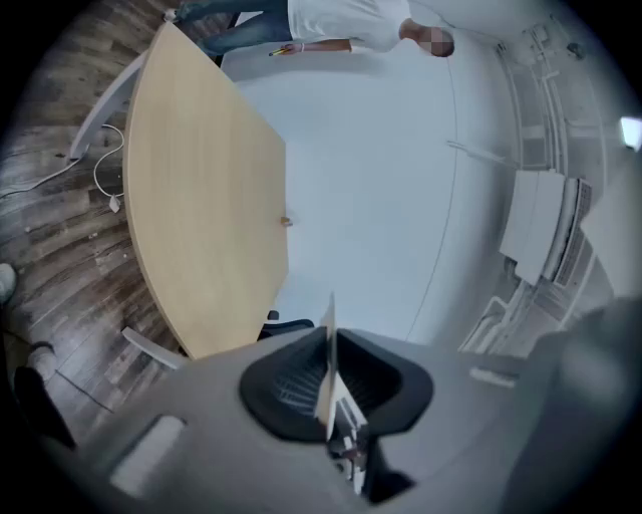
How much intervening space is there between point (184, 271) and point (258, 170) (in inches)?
20.21

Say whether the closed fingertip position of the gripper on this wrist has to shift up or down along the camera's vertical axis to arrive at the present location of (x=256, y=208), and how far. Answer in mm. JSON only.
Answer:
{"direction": "up", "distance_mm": 259}

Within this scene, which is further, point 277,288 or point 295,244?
point 295,244

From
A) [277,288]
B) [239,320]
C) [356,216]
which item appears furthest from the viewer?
[356,216]

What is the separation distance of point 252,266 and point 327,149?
2.967 ft

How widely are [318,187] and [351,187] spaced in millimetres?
236

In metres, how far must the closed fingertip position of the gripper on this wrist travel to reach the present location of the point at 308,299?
1.293

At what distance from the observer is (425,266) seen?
128.1cm

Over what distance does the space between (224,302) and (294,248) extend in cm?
78.2

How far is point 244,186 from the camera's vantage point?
19.43 inches

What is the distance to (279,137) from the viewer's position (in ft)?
2.452

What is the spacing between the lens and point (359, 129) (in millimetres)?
870

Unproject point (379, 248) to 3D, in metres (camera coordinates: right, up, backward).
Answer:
(0.456, 0.057, -1.195)

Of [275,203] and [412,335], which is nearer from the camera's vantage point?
[275,203]

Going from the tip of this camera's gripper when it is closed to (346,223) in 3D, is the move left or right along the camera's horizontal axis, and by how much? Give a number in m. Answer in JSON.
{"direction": "right", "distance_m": 0.162}

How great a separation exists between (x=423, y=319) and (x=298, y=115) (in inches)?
91.81

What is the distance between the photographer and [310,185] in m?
1.005

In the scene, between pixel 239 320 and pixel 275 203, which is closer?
pixel 239 320

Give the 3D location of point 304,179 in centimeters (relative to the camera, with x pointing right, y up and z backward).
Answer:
(-13.6, 53.4, -98.9)

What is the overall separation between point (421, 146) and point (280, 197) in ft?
3.760

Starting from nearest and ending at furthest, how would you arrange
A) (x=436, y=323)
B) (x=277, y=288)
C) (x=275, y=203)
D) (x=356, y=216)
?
(x=275, y=203), (x=277, y=288), (x=356, y=216), (x=436, y=323)

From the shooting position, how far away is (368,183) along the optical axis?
101.3 centimetres

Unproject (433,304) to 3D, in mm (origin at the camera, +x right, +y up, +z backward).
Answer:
(1258, -565, -1469)

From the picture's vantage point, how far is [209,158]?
0.299 m

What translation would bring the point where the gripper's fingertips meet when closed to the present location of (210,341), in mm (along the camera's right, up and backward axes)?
(-329, -191, -224)

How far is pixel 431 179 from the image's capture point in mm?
999

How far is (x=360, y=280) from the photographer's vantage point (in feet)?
4.254
